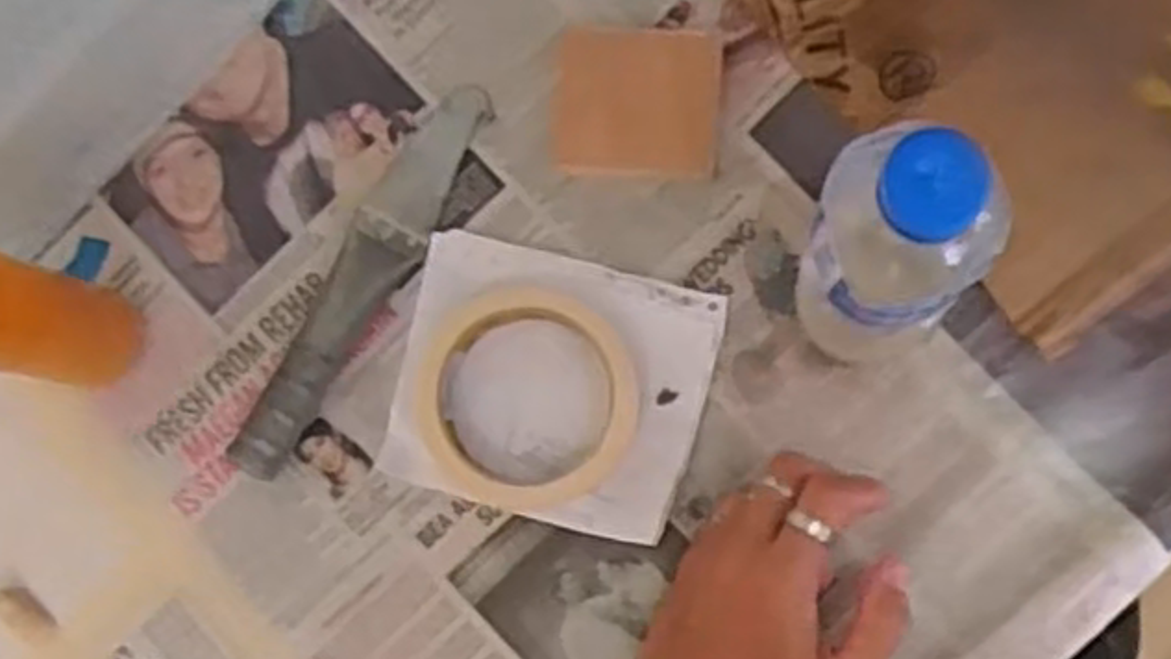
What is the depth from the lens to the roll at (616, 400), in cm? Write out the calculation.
Opposite edges: (410, 400), (640, 400)
Real size across the view ≈ 10.4 cm
Size in pixels = 640 - 410 = 230 px
Focal length ≈ 1270 px
Distance = focal length * real size / size in pixels = 1270 * 10.4 / 230 = 57.4 cm
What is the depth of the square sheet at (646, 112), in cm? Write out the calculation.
Opposite edges: (549, 103), (721, 103)
Real size across the view ≈ 7.8 cm
Size in pixels = 721 - 549 = 172 px
Distance = focal length * real size / size in pixels = 1270 * 7.8 / 172 = 57.6 cm
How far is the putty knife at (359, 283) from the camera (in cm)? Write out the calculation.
Opposite edges: (469, 86), (259, 478)
Real size across the view ≈ 20.4 cm
Size in pixels = sqrt((469 - 259)^2 + (478 - 86)^2) = 445 px
Distance = focal length * real size / size in pixels = 1270 * 20.4 / 445 = 58.2 cm
